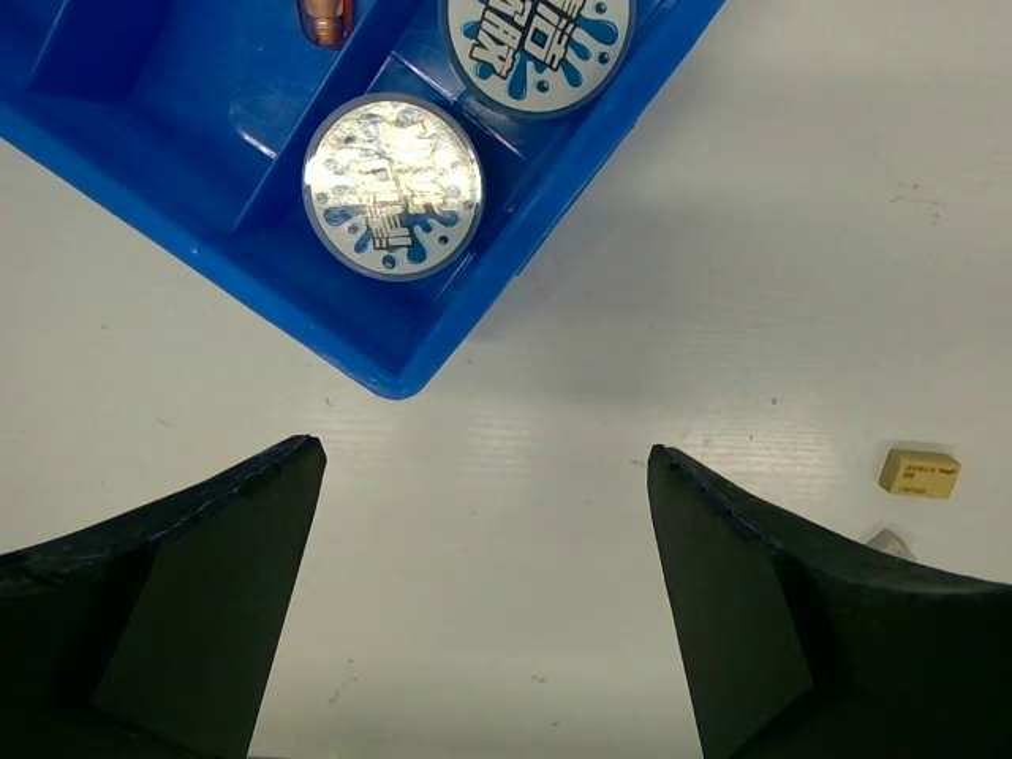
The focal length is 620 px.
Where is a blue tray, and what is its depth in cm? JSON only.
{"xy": [177, 109], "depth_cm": 27.0}
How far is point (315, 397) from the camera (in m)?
0.32
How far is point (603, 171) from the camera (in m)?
0.28
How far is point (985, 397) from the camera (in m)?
0.32
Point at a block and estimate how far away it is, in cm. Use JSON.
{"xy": [911, 473], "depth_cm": 32.4}
